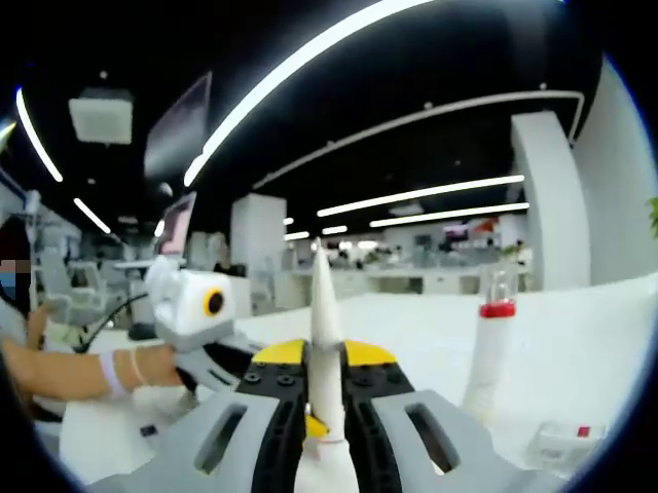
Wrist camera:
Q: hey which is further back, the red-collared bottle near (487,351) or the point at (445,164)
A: the point at (445,164)
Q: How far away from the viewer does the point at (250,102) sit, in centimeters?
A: 178.7 cm
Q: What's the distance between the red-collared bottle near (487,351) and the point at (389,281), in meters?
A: 2.789 m
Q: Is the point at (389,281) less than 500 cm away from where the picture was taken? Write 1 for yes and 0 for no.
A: 1
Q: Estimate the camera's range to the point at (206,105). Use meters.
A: 0.546 m
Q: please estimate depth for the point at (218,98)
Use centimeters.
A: 191.3 cm
